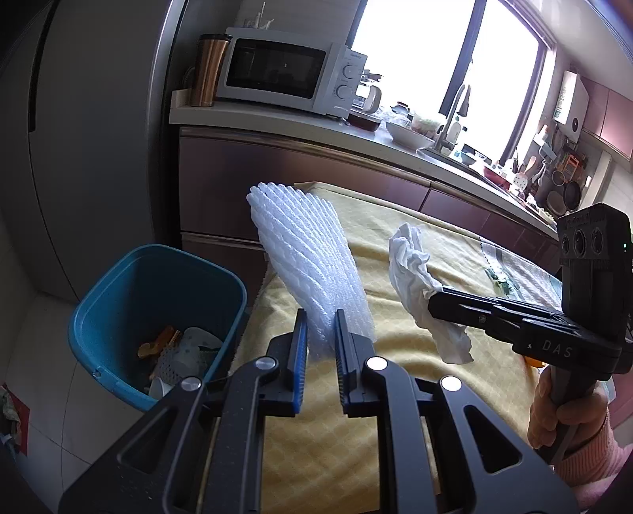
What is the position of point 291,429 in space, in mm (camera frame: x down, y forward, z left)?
(115, 131, 18)

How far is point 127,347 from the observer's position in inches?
10.54

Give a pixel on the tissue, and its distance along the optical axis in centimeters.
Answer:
(415,272), 15.3 centimeters

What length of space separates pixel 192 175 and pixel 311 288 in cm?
59.4

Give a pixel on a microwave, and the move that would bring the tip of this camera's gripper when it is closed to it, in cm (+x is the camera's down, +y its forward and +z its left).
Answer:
(288, 75), offset (-57.2, 44.5, 9.0)

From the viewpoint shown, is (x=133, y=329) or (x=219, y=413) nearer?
(x=219, y=413)

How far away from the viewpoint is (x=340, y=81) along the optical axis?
0.62 metres

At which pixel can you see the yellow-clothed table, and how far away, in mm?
(395, 348), 205 mm

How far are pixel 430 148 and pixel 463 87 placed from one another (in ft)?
1.25

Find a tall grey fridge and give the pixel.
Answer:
[99, 138]

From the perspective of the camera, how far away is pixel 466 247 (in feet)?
1.42

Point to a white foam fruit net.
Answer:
(309, 253)

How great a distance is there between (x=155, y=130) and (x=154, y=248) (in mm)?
346

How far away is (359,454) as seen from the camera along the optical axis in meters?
0.12

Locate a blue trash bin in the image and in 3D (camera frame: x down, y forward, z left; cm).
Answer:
(158, 316), at (10.2, 33.6, 27.0)

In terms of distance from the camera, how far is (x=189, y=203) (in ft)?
2.00

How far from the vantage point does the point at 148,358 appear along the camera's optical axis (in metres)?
0.31

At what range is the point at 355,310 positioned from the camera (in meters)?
0.13

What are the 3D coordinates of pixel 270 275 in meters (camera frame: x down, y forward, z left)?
(0.021, 0.260, 0.052)

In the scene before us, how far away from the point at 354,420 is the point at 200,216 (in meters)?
0.66

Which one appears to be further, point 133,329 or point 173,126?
point 173,126

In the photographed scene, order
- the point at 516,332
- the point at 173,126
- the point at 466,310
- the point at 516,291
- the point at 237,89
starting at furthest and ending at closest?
the point at 237,89 → the point at 173,126 → the point at 516,291 → the point at 466,310 → the point at 516,332

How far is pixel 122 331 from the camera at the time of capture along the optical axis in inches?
10.01
